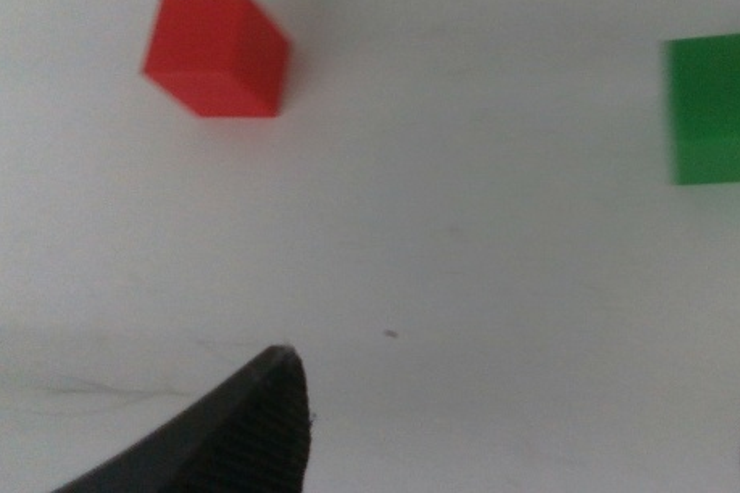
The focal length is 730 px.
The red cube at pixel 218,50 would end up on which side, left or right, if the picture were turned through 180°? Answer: Right.
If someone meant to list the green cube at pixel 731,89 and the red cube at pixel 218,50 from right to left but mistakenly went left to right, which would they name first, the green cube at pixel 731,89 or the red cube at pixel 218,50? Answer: The red cube.
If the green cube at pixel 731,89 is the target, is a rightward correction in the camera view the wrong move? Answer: No.
